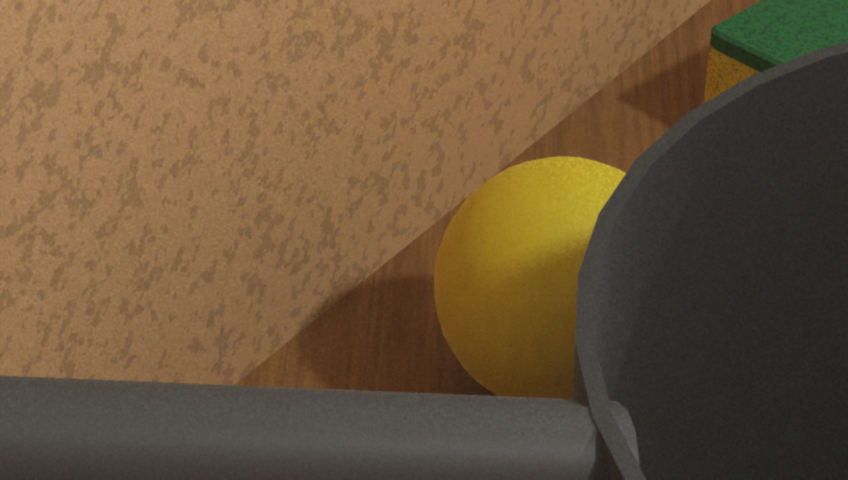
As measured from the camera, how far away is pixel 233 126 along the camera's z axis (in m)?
0.483

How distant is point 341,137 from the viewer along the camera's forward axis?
1.708ft

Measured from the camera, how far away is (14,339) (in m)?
0.446

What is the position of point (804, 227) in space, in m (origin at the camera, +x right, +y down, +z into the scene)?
(0.073, -0.002, 0.442)

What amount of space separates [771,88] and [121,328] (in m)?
0.147

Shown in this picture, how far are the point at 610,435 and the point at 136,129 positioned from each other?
15.5cm

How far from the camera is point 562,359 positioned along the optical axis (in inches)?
19.00

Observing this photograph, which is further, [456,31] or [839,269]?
[456,31]

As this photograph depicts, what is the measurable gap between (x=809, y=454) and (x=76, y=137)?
16.6cm

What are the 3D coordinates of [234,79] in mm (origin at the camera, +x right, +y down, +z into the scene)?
(-39, -33, 477)

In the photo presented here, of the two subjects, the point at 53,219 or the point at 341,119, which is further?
the point at 341,119

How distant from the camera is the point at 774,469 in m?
0.477

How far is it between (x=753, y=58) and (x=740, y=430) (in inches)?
5.95

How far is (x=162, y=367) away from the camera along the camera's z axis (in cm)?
49.4

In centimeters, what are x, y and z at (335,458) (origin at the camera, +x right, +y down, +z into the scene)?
(-1.3, 3.1, 32.4)

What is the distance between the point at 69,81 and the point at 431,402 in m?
0.130

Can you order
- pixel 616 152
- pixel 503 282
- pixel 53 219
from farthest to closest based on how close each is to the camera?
pixel 616 152, pixel 503 282, pixel 53 219

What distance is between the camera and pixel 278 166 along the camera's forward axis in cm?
50.3

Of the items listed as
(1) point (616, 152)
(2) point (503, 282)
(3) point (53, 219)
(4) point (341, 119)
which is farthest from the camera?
(1) point (616, 152)

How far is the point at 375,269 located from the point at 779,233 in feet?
0.469

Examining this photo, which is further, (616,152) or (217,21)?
(616,152)

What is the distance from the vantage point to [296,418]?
325mm

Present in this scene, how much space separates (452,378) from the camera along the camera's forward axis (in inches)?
20.64
